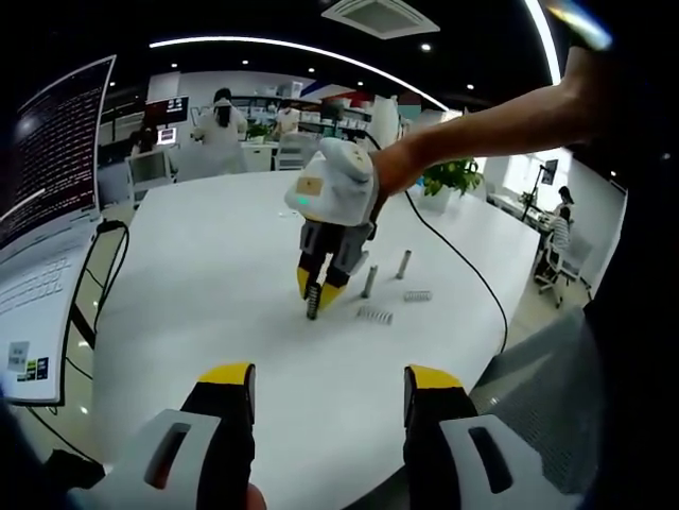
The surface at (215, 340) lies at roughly 25cm from the camera.
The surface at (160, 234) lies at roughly 44cm from the camera.
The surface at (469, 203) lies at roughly 133cm from the camera.
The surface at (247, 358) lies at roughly 24cm from the camera.
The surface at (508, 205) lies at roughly 252cm from the camera.
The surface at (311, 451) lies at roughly 16cm from the camera.
